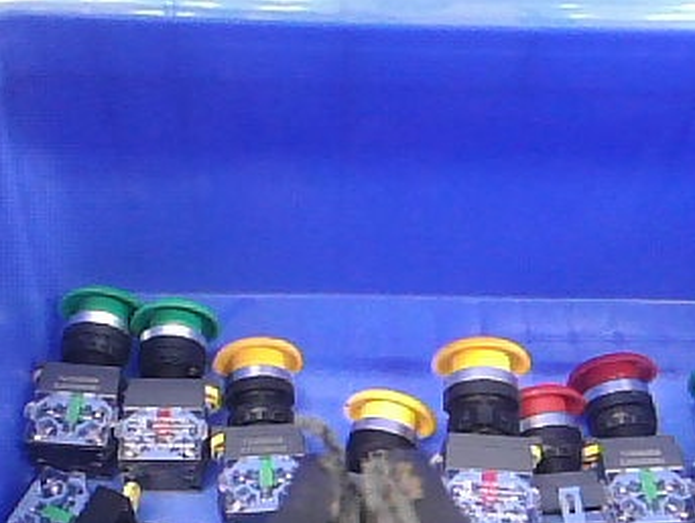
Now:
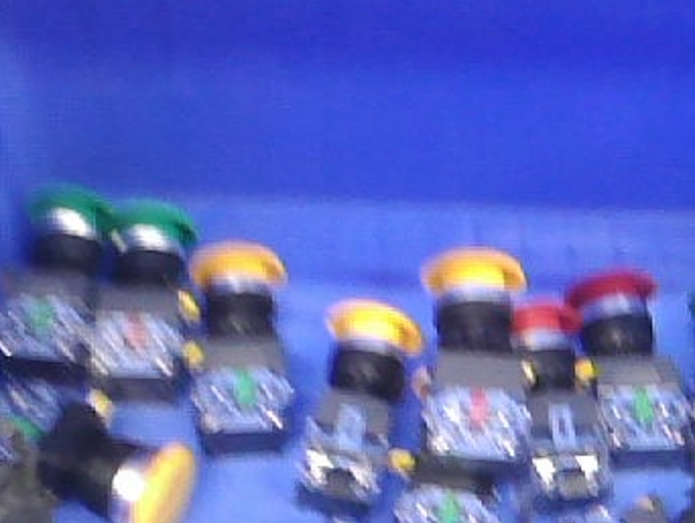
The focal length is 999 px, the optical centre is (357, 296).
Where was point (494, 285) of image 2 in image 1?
[501, 371]
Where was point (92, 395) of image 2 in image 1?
[123, 484]
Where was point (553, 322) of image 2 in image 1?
[559, 405]
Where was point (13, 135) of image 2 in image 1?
[45, 237]
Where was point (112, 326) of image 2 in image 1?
[142, 418]
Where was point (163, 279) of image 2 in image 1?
[190, 372]
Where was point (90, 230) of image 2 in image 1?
[117, 325]
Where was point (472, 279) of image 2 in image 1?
[480, 365]
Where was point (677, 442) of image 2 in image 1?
[683, 518]
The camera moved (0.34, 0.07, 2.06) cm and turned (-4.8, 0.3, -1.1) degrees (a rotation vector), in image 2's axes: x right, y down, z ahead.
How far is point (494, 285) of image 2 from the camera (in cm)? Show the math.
In image 1: (501, 371)
Lens distortion: small
Without the rotation = (501, 371) rotated by (4.8, -0.3, 1.1) degrees = (495, 290)
Shift in y = 290 − 285 = 5 px, too small to triangulate
Depth ≈ 36.5 cm
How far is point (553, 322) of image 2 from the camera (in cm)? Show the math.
In image 1: (559, 405)
Lens distortion: small
Without the rotation = (559, 405) rotated by (4.8, -0.3, 1.1) degrees = (551, 325)
Shift in y = 325 − 322 = 3 px, too small to triangulate
Depth ≈ 39.2 cm
